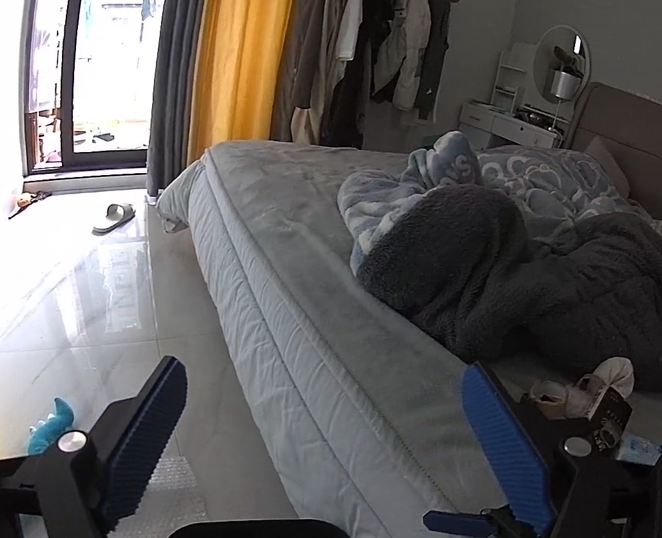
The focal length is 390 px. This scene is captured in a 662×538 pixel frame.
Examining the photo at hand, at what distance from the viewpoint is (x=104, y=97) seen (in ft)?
5.66

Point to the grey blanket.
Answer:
(581, 282)

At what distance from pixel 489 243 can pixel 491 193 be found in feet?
0.26

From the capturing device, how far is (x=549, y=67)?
2112 millimetres

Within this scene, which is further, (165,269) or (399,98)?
(399,98)

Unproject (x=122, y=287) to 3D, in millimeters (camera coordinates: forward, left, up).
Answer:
(1142, 672, -63)

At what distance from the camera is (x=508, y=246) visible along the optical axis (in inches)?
18.20

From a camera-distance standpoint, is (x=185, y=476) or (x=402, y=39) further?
(x=402, y=39)

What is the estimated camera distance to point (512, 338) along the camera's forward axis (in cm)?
44.4

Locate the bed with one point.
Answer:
(326, 345)

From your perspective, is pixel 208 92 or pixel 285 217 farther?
pixel 208 92

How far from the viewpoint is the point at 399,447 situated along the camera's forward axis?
0.33 meters

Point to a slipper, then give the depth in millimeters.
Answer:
(113, 219), 1486 millimeters

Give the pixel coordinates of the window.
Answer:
(102,26)

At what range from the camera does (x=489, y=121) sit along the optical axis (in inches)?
89.83

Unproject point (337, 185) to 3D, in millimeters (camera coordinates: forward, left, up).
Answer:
(911, -16, 196)

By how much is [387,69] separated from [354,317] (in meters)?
1.86

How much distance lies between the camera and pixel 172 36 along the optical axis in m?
1.42

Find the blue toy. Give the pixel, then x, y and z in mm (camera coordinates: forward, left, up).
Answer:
[54,425], at (627, 576, -336)

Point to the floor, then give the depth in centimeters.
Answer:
(70, 314), 97.8 centimeters

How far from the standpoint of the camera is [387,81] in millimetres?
1992

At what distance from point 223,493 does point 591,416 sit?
639mm

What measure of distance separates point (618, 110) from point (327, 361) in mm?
2244
